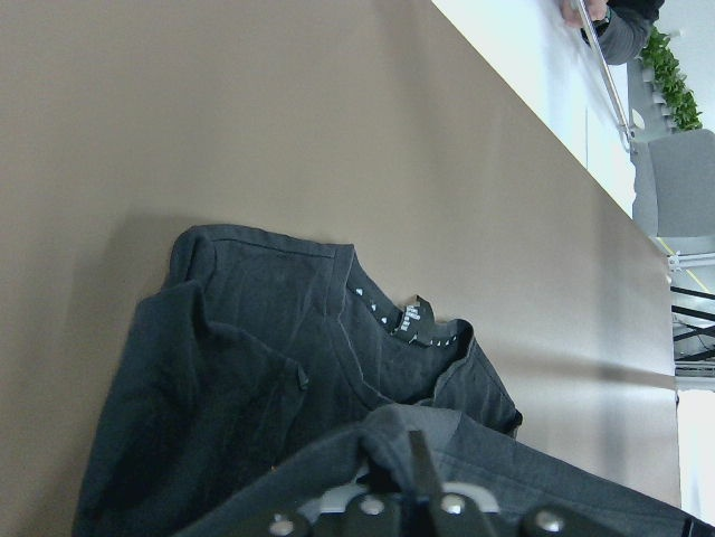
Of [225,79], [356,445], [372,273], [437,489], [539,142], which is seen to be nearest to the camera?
[437,489]

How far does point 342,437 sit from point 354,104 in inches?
14.38

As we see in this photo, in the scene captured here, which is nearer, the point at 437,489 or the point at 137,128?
the point at 437,489

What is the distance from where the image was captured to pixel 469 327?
493 mm

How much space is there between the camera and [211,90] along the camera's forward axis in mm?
343

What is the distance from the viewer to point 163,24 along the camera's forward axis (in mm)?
322

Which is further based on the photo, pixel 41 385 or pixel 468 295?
pixel 468 295

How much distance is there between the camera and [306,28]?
42.1cm

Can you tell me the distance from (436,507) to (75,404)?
20.4 centimetres

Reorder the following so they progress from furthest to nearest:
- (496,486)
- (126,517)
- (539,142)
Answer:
1. (539,142)
2. (496,486)
3. (126,517)

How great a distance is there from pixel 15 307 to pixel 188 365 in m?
0.09

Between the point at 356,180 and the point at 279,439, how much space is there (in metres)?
0.23

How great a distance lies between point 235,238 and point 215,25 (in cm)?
15.1

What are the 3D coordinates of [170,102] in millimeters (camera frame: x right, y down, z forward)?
(-115, -103, 318)

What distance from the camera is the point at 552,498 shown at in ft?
0.94

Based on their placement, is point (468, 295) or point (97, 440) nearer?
point (97, 440)

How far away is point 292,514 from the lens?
10.3 centimetres

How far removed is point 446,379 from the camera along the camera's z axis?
1.505 ft

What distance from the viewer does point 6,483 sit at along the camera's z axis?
219 millimetres

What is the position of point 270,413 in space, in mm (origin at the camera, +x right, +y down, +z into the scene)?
(-53, 86, 314)

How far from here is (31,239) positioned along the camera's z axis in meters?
0.24

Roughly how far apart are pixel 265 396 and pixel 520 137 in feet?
1.90

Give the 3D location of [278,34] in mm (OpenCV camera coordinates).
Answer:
(-61, -181, 397)
